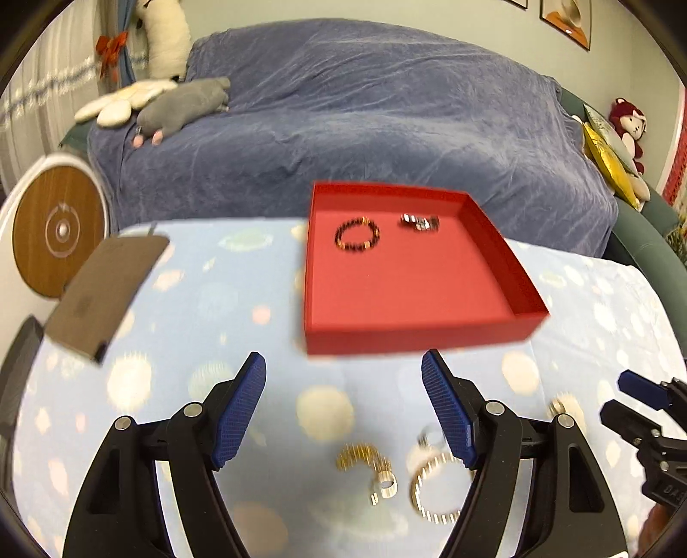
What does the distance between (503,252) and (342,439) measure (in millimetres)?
282

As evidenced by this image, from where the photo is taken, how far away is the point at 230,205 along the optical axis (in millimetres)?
758

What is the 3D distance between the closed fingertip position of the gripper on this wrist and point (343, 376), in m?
0.098

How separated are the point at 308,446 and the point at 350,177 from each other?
695 mm

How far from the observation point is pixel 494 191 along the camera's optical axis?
71.3 cm

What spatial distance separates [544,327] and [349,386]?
25.1 cm

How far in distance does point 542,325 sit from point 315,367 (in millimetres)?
274

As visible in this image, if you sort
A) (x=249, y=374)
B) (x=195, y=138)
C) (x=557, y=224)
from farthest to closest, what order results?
1. (x=557, y=224)
2. (x=195, y=138)
3. (x=249, y=374)

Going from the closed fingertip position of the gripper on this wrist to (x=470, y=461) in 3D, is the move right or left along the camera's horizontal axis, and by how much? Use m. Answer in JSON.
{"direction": "right", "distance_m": 0.038}

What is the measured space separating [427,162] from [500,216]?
1.019 ft

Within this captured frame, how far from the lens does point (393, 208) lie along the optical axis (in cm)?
38.4

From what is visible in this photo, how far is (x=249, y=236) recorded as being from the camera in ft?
1.115

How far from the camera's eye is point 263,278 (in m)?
0.289

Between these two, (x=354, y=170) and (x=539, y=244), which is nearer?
(x=354, y=170)

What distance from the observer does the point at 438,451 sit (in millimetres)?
176

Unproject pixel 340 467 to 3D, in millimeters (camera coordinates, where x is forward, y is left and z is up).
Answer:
(167, 3, -134)

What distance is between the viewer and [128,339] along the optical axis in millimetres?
218

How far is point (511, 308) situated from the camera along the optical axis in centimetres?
27.7

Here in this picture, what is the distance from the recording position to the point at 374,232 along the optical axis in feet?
1.160

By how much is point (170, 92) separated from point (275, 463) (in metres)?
1.166

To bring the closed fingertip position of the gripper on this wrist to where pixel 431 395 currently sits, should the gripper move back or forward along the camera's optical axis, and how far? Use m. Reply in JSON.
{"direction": "back", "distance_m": 0.027}

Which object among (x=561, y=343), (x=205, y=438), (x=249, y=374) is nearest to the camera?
(x=205, y=438)

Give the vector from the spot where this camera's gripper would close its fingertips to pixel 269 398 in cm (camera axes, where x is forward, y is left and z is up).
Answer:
(7.1, 6.2, -5.6)

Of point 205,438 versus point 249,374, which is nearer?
point 205,438

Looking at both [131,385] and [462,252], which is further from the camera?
[462,252]

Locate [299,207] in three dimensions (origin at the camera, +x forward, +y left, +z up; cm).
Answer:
(77.1, 13.8, 24.6)

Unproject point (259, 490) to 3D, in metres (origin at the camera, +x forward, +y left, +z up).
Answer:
(0.149, 0.063, -0.150)
